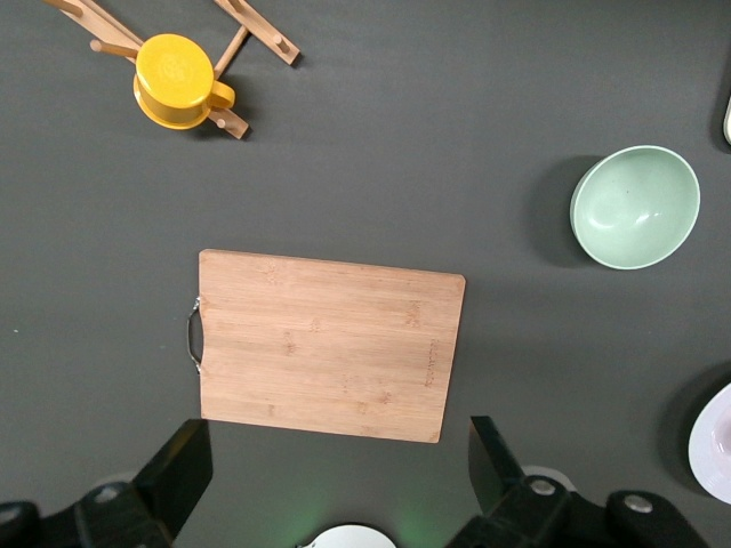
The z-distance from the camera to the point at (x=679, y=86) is 0.50 m.
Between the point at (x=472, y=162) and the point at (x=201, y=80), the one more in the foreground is the point at (x=201, y=80).
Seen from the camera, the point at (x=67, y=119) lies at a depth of 0.52 m.
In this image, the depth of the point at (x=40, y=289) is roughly 0.58 m.
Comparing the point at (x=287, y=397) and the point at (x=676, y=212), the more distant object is the point at (x=287, y=397).
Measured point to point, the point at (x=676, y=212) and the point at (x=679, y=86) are 0.14 m apart.
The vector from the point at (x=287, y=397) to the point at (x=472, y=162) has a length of 0.39 m.
